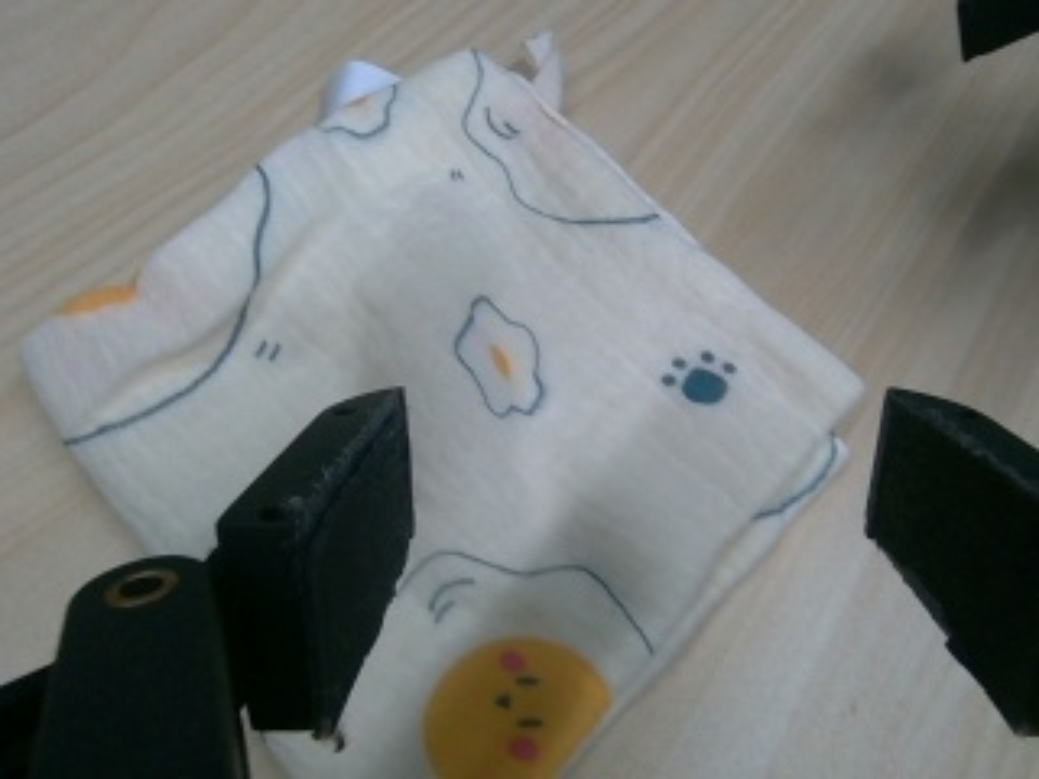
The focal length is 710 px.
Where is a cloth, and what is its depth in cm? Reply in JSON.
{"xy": [436, 254], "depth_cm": 17.6}
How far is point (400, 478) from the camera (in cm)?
9.6
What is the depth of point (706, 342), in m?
0.179
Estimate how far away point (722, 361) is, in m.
0.178
